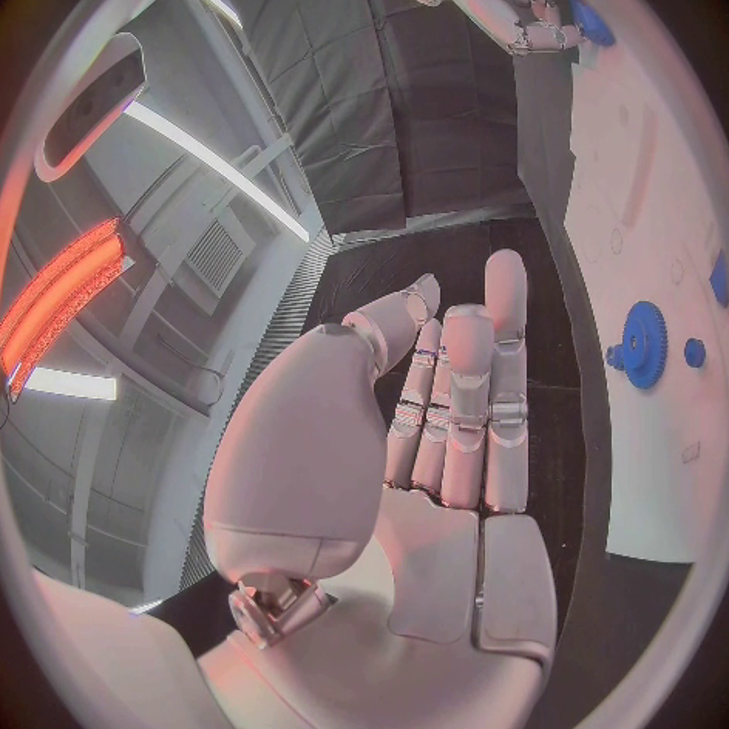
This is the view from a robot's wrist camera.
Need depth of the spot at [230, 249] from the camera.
It's about 160 cm away.

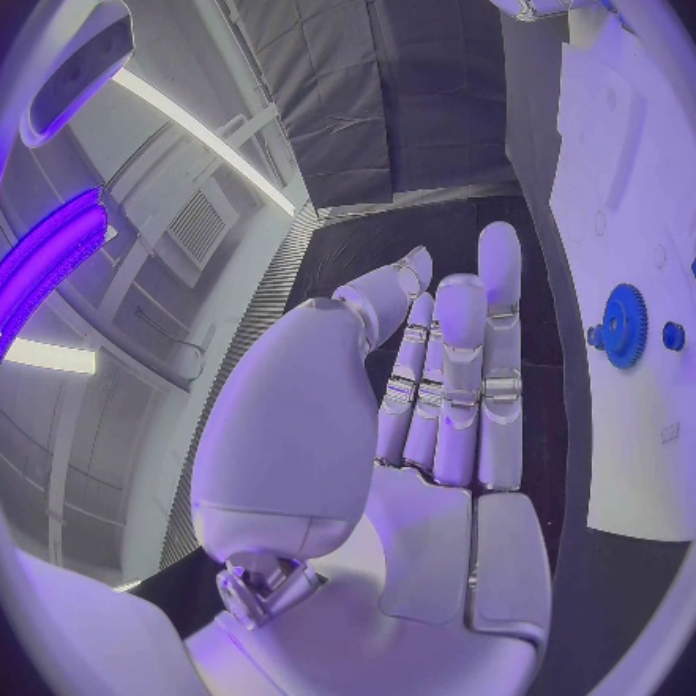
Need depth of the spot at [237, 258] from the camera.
It's about 178 cm away.

